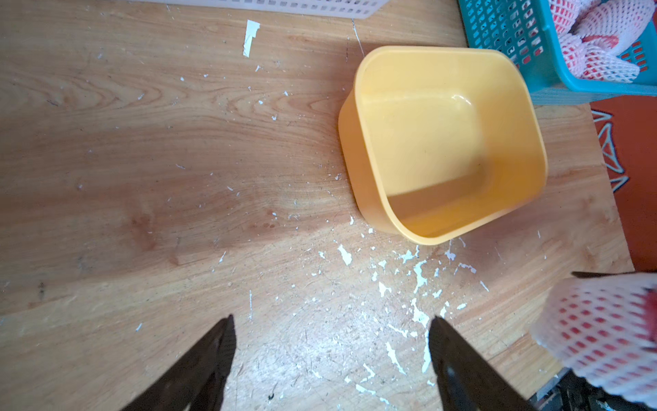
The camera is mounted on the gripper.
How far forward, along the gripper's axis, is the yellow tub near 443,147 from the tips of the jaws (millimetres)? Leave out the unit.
229

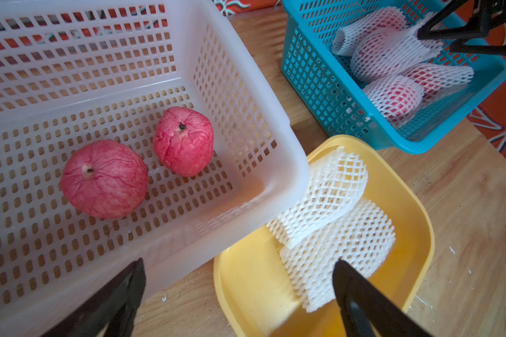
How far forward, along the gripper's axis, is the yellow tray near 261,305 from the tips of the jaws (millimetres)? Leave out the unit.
58

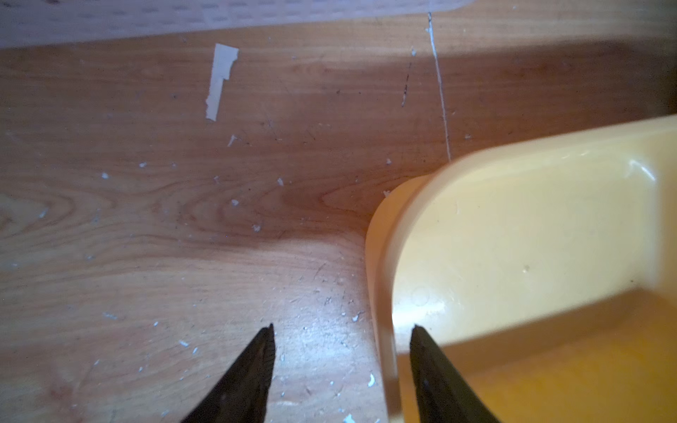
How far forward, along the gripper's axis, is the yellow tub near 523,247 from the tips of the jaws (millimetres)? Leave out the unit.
69

